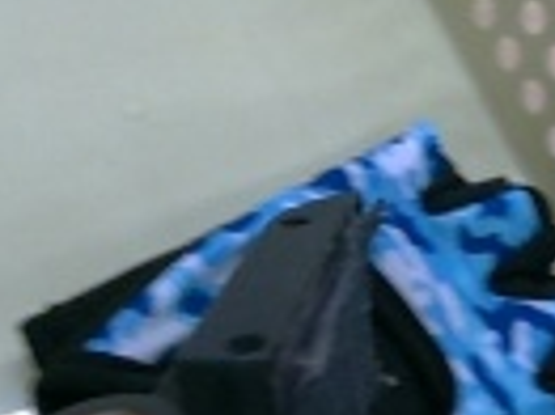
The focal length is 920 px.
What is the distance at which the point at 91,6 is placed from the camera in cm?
25.4

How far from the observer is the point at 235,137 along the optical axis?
0.243 meters

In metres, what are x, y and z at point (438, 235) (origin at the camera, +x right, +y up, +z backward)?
(0.038, -0.007, -0.213)

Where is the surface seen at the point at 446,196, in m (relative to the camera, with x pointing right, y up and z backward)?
(0.040, 0.002, -0.217)

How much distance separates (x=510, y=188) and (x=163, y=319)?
0.302 feet

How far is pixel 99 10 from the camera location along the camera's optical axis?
0.831 ft

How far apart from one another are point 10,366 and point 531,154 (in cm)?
13.8

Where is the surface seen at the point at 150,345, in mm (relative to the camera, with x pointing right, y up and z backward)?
(-21, -24, -172)

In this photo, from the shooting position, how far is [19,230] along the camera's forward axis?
22.0 centimetres

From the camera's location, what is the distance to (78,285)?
0.216 meters

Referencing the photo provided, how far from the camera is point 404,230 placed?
8.26 inches

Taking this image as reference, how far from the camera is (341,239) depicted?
9.2 cm

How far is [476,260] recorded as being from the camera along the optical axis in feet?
0.701

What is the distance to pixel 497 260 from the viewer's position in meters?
0.215
